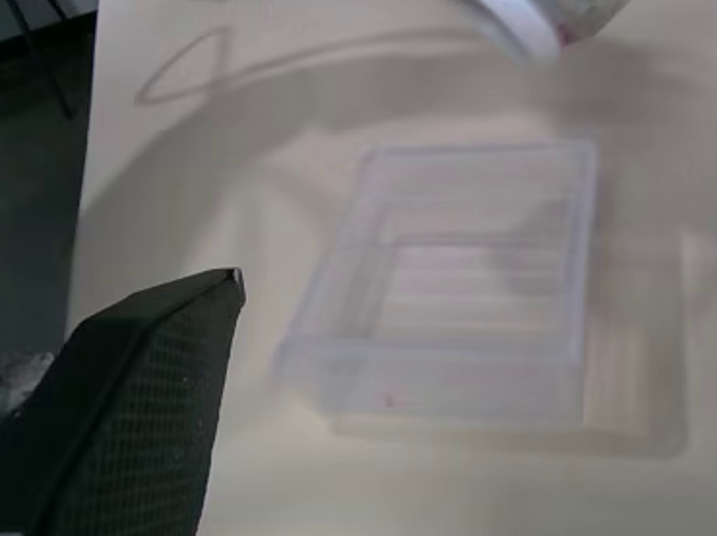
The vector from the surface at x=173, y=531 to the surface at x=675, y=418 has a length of 21.6 centimetres.
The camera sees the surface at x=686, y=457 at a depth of 24.3 centimetres.
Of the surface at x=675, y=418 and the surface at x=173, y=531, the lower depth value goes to the surface at x=173, y=531.
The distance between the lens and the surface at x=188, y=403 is 8.6 centimetres.
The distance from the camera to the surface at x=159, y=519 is 7.7 centimetres.
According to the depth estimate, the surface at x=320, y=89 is 46.8 centimetres from the camera.
